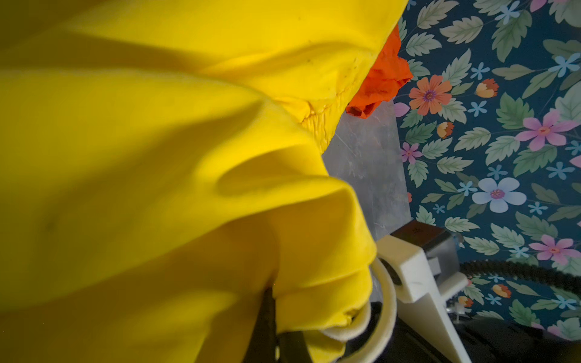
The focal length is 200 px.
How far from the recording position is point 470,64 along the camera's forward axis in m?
0.45

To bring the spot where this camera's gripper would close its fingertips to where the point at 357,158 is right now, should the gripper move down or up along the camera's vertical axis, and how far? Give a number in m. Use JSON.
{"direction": "up", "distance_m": 0.089}

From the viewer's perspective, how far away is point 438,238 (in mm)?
128

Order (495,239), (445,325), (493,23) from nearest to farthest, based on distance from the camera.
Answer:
(445,325) → (493,23) → (495,239)

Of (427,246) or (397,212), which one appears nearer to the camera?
(427,246)

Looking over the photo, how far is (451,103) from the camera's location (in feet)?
1.62

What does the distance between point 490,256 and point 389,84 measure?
550 mm

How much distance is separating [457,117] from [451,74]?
0.10m

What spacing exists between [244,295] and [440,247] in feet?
0.40

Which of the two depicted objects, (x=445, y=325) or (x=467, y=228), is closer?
(x=445, y=325)

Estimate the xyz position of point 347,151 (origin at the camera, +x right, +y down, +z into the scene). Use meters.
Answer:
(0.106, -0.046, 0.314)

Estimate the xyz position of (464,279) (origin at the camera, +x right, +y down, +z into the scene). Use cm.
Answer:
(12.0, 5.8, 13.1)

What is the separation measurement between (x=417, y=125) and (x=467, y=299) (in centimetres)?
53.8

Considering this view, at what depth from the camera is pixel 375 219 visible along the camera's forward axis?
1.261ft

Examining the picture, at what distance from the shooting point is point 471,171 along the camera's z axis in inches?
20.44

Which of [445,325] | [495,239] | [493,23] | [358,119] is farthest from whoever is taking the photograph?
[495,239]

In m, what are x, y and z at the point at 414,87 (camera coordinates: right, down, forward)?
(0.353, -0.234, 0.527)

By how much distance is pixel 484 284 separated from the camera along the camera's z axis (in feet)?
1.93

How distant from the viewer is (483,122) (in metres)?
0.47

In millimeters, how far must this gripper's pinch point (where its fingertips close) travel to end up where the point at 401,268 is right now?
79

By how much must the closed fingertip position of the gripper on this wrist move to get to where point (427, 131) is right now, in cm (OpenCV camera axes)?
(40.2, -18.1, 45.1)

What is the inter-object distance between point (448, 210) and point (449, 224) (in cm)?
4.6

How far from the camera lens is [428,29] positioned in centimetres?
47.0

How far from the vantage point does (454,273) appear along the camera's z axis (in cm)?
13.2

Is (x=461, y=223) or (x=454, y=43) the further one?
(x=461, y=223)

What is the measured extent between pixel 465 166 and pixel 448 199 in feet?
0.32
